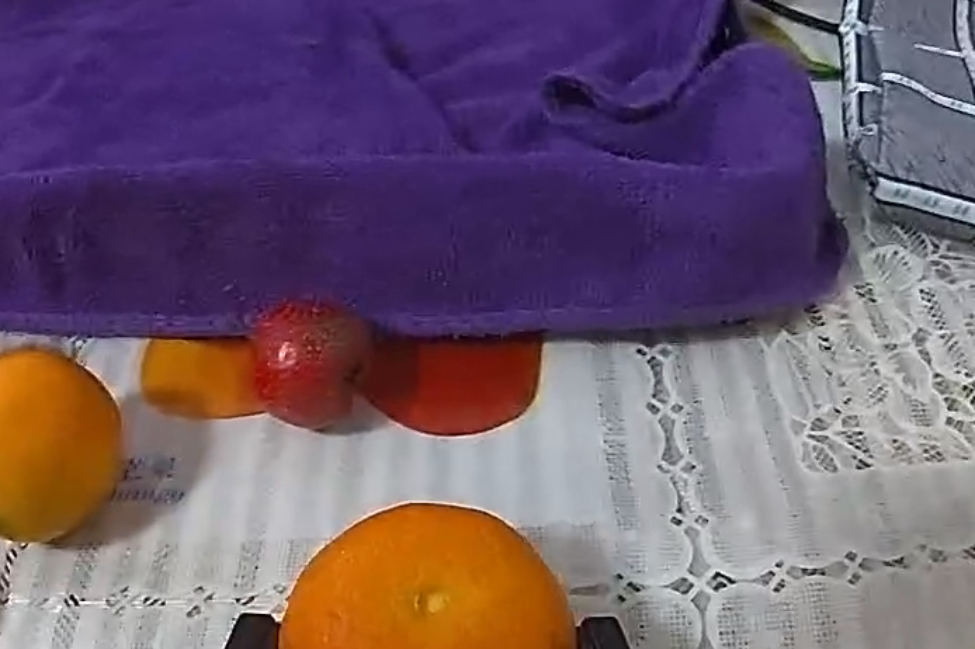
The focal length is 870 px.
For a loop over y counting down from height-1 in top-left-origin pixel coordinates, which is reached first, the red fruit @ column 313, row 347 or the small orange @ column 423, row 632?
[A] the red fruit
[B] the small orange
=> [B] the small orange
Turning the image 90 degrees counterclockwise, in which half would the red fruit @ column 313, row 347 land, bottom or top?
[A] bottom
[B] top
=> [A] bottom
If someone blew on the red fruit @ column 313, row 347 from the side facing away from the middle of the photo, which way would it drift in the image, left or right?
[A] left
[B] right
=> [B] right
